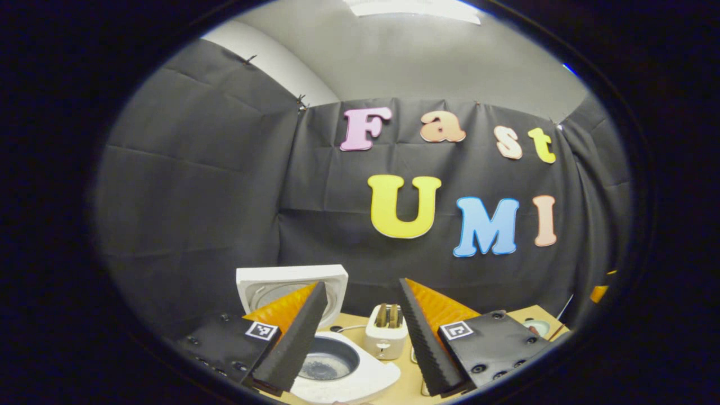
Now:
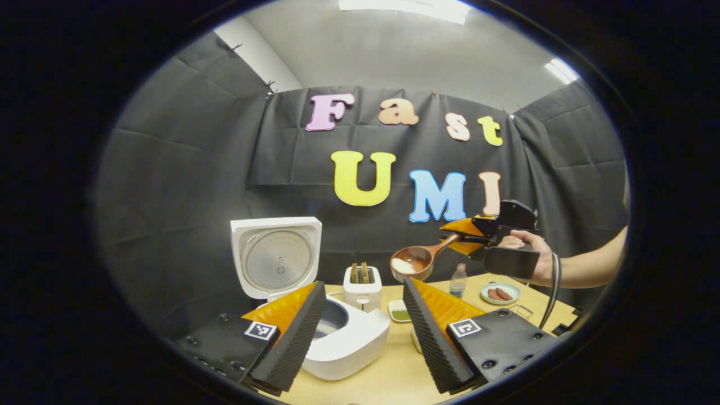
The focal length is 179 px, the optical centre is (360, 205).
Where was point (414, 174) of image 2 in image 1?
[461, 201]
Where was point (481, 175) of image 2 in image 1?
[535, 200]
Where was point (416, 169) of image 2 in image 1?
[464, 196]
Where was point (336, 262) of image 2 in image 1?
[368, 298]
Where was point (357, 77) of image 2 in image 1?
[395, 89]
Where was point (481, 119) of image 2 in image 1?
[532, 132]
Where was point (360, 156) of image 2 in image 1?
[400, 181]
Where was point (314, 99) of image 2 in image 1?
[347, 114]
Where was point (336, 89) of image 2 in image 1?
[370, 102]
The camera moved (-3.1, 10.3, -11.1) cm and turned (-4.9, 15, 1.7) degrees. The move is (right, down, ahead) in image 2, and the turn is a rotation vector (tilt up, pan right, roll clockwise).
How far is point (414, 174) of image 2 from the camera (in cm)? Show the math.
Match in image 1: (461, 201)
Lens distortion: too large to triangulate
Depth ≈ 102.7 cm
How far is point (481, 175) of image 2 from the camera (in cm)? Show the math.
Match in image 1: (535, 200)
Lens distortion: too large to triangulate
Depth ≈ 100.6 cm
